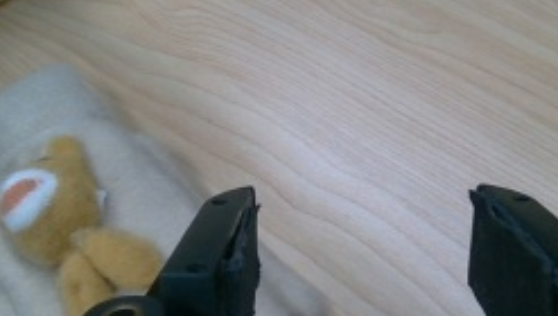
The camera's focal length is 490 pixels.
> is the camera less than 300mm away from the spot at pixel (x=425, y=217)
Yes.
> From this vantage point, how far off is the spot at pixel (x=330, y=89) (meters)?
0.255m.
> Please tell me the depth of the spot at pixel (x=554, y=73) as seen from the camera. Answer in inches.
9.2in.
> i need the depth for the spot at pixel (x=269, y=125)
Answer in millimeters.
249mm.
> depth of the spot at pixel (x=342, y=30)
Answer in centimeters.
27.8cm.
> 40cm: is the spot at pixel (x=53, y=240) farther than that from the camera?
No.
